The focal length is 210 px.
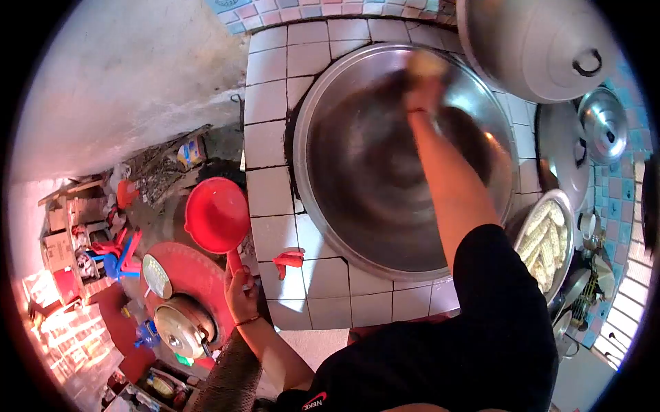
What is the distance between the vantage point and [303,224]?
43.3cm

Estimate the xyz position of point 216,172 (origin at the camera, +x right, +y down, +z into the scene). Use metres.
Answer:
(-0.726, -0.216, 1.138)

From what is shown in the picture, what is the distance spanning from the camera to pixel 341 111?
452 mm

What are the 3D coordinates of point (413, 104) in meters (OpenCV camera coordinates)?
(0.205, -0.272, 0.487)

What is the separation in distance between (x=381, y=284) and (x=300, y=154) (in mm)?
333

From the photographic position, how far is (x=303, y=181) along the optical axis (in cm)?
42.1

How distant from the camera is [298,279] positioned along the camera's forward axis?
1.481ft

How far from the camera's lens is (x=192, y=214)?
17.63 inches

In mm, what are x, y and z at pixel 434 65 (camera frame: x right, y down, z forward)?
(252, -359, 405)

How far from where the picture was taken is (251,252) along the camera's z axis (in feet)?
1.471

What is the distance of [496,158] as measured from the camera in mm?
445

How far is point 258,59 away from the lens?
1.292 ft

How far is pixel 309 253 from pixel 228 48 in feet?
2.026

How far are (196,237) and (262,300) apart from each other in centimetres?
23.2

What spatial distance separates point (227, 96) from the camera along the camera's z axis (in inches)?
30.75
